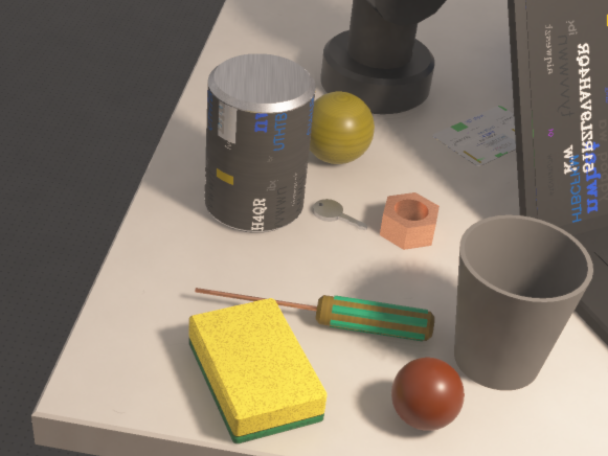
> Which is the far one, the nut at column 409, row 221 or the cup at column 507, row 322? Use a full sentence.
For the nut at column 409, row 221 versus the cup at column 507, row 322, the deeper object is the nut.
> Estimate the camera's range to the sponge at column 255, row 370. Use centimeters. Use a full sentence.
In camera coordinates, the sponge at column 255, row 370 has a depth of 61.0cm.
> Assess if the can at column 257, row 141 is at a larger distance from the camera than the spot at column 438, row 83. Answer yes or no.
no
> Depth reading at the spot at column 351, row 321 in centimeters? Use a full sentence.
The spot at column 351, row 321 sits 66.7cm from the camera.
